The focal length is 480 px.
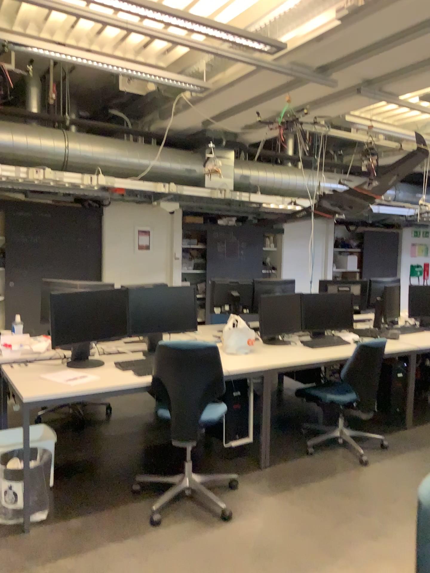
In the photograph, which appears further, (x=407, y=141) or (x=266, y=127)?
(x=266, y=127)

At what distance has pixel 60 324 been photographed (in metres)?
3.01

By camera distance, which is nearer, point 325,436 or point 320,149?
point 325,436

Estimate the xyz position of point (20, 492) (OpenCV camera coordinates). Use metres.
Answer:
(-1.07, 1.14, 2.62)

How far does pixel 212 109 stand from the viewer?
433cm

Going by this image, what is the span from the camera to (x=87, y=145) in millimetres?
4703

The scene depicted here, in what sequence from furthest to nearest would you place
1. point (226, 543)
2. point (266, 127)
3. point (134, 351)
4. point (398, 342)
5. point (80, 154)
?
point (266, 127), point (80, 154), point (398, 342), point (134, 351), point (226, 543)

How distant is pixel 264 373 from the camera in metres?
3.39

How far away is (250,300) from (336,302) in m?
0.85

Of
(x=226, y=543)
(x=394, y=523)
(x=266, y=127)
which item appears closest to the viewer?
(x=226, y=543)

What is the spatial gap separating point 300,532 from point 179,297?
1.78 meters

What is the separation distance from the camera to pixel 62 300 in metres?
3.03

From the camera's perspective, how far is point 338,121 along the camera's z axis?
4.19 m

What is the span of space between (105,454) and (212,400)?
115cm

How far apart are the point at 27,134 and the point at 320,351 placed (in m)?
3.31

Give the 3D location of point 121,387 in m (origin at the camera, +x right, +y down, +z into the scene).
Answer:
(-0.55, 0.59, 2.75)

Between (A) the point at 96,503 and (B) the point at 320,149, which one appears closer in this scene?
(A) the point at 96,503

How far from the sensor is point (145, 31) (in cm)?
290

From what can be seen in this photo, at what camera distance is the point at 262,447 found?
11.2ft

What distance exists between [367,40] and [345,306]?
2.35m

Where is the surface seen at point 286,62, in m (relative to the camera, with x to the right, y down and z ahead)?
(0.48, -1.51, 3.24)

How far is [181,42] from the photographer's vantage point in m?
2.95

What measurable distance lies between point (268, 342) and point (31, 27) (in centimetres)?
301
